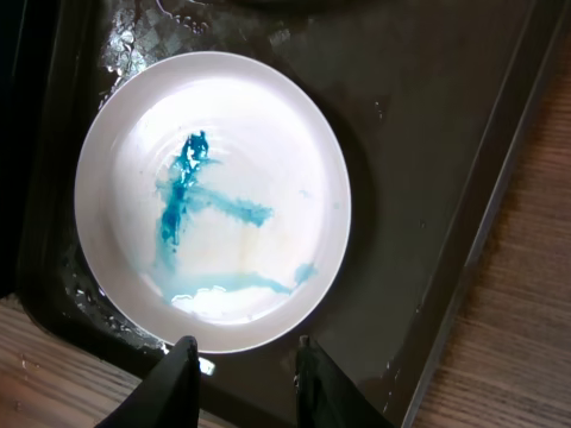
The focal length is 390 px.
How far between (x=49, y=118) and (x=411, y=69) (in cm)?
24.5

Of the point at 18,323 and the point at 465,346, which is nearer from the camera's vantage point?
the point at 465,346

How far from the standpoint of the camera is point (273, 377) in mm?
254

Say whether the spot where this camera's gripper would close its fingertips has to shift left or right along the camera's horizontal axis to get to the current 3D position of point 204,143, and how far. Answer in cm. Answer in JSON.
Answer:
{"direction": "left", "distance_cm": 4.4}

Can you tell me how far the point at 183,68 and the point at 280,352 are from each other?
0.20 meters

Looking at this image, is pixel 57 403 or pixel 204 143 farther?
pixel 57 403

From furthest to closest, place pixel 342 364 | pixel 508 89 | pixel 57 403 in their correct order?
pixel 57 403, pixel 342 364, pixel 508 89

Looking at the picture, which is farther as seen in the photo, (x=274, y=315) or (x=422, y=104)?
(x=274, y=315)

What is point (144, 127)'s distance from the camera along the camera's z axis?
0.846 feet

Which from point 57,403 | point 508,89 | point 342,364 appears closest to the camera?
point 508,89

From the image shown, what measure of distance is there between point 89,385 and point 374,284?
23.3 centimetres

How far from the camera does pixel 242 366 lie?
0.849ft

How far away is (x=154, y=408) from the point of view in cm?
5.9

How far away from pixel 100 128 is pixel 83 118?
25mm

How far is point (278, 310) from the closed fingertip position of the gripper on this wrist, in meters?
0.15

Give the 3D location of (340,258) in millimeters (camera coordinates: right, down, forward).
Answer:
(32, 27, 234)

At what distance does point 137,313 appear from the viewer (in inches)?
10.47

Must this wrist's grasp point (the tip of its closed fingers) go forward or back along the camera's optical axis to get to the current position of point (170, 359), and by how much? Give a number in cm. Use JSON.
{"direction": "back", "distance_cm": 1.8}

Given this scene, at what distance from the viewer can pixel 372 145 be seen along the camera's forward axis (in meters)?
0.23

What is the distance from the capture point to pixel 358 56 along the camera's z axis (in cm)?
22.8

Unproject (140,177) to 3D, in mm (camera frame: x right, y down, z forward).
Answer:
(-102, -26, 263)

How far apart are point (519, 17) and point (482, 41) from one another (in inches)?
0.76

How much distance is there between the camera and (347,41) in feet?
0.75

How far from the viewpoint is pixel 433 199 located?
22.5 cm

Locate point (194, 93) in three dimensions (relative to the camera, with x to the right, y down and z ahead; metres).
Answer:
(-0.060, -0.079, 0.248)

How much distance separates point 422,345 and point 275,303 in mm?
90

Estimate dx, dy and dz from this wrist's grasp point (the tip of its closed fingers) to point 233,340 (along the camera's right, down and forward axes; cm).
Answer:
(-2.4, 4.8, 15.4)
